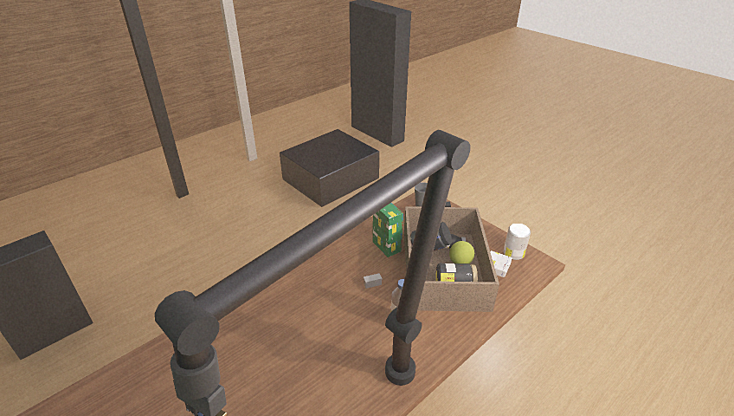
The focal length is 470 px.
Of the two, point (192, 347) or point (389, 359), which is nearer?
point (192, 347)

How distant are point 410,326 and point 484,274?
1.653ft

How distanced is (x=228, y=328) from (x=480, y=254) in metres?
0.84

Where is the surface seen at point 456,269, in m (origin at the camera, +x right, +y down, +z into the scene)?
(0.282, 0.192, 1.490)

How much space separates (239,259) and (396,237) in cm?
121.8

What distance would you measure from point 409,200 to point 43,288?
1.56 metres

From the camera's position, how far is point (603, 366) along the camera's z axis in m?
2.01

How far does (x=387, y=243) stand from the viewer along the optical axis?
1631mm

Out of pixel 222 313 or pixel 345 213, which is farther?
pixel 345 213

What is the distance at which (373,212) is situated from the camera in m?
0.83

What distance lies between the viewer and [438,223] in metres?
1.02

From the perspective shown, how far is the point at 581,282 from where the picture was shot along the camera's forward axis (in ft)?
7.89

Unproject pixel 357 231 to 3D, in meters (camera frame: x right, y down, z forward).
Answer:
(-0.037, 0.089, 1.777)

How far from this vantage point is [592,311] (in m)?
2.25

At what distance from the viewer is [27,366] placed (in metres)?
2.01

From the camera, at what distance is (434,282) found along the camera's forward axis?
1.40 meters

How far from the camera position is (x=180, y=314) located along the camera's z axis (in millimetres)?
638

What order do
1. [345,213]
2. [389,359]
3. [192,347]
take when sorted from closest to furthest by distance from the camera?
[192,347]
[345,213]
[389,359]

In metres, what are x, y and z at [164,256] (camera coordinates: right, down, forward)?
(-1.097, 0.264, 2.557)

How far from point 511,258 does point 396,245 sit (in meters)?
0.40

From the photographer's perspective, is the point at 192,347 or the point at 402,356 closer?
the point at 192,347

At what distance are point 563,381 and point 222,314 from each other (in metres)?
1.73

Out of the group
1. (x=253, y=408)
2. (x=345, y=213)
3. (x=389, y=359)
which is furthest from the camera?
(x=389, y=359)
